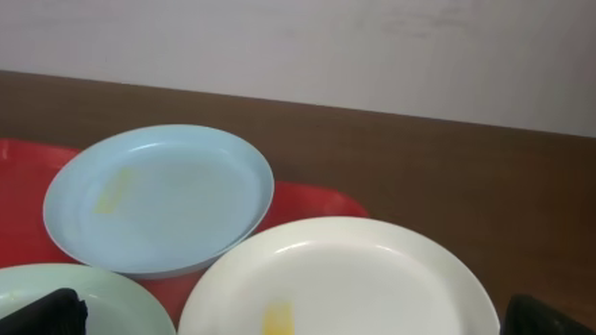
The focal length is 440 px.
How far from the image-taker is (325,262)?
32.2 cm

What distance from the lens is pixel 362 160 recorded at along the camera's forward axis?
50.0cm

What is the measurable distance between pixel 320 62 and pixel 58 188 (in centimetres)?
36.5

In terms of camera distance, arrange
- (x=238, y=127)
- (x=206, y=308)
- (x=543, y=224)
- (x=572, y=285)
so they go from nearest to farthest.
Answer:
(x=206, y=308)
(x=572, y=285)
(x=543, y=224)
(x=238, y=127)

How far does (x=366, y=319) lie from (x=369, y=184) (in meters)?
0.193

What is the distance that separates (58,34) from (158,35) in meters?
0.150

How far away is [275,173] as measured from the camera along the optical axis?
0.459 m

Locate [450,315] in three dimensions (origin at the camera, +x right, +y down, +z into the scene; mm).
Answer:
(95, 92, 276)

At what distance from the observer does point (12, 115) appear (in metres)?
0.524

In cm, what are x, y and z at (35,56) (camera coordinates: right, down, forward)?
(-38.9, -16.5, 63.4)

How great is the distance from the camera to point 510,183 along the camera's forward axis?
0.482 meters

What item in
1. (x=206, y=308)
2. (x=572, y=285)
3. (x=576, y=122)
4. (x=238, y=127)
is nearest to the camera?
(x=206, y=308)

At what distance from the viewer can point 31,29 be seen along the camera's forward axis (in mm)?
613

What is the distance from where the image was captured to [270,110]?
59.6cm

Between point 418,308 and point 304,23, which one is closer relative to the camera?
point 418,308

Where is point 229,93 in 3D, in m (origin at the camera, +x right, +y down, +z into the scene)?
(-0.100, -0.107, 0.633)

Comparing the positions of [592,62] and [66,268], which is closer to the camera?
[66,268]

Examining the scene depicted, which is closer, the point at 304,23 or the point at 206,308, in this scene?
the point at 206,308

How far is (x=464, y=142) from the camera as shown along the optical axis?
22.02 inches

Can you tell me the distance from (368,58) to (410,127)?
0.354 ft

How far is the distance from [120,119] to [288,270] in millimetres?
333

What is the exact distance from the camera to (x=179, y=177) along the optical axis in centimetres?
40.7

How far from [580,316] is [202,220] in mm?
298
